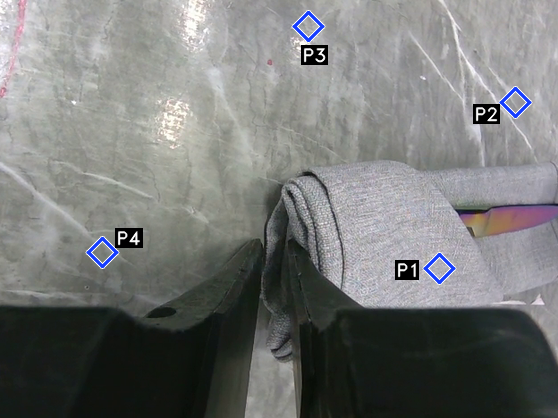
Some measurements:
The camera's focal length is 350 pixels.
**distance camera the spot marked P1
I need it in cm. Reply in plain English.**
The spot marked P1 appears at a camera distance of 18.3 cm.

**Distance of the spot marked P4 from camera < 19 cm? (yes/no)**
Yes.

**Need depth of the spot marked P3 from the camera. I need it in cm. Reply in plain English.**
The range from the camera to the spot marked P3 is 14.9 cm.

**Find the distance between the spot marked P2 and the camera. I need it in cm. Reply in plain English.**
The distance between the lens and the spot marked P2 is 23.7 cm.

